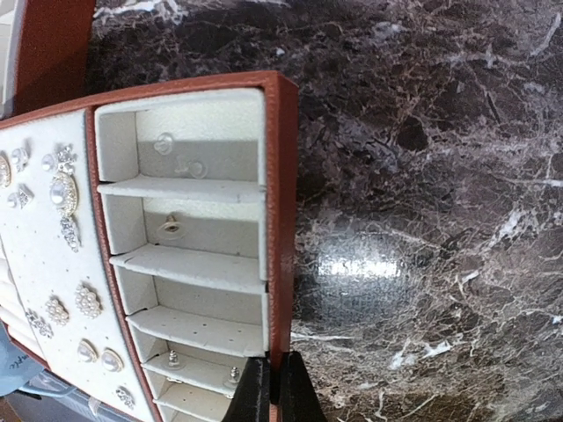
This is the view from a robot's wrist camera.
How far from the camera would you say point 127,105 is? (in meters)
0.073 meters
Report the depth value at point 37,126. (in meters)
0.083 meters
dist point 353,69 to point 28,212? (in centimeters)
16.2 centimeters
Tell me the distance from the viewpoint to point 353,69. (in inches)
5.3 inches
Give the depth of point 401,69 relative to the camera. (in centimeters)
12.8 centimeters
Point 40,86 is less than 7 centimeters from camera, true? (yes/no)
No
